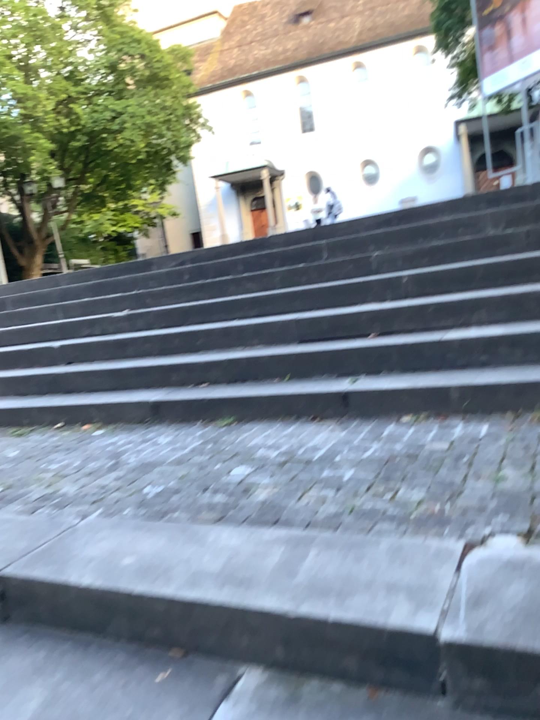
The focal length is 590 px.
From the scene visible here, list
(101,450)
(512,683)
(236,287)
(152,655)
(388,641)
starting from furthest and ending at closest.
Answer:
(236,287)
(101,450)
(152,655)
(388,641)
(512,683)

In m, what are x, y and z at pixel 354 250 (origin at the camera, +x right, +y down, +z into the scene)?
(0.62, -0.73, 4.27)

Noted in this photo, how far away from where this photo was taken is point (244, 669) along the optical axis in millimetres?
1296

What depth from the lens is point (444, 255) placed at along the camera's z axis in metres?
3.68

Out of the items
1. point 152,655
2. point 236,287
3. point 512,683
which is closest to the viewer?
point 512,683

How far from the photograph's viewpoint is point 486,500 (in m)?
1.69

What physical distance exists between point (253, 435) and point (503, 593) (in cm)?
178

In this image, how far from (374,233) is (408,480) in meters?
2.81

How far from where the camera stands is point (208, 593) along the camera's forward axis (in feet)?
4.53

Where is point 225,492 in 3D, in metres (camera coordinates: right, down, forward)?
(-0.15, 0.49, 2.07)

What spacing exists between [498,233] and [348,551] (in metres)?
2.72

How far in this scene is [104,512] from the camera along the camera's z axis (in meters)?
2.04

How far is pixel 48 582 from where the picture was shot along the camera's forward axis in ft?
5.12

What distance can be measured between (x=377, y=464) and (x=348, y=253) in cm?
240

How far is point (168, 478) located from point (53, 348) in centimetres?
254

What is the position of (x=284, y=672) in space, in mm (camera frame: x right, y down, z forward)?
(32, 675, 1254)

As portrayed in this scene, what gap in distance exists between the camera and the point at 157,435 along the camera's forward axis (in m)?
3.14

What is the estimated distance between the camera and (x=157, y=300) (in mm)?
4609

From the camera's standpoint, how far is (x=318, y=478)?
82.3 inches

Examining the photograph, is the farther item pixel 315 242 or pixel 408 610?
pixel 315 242

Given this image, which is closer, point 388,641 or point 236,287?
point 388,641

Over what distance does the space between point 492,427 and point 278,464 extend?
33.2 inches

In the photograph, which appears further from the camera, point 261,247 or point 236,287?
point 261,247
